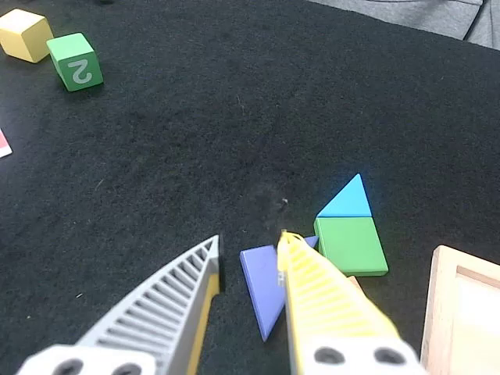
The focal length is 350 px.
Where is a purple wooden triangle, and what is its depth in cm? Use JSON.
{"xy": [262, 285], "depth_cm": 18.1}
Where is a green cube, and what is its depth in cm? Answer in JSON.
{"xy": [73, 61], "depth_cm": 25.5}
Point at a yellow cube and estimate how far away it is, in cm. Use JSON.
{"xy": [26, 33], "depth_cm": 26.7}
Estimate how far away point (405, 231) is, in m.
0.215
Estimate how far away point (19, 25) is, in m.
0.267
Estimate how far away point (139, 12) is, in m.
0.341
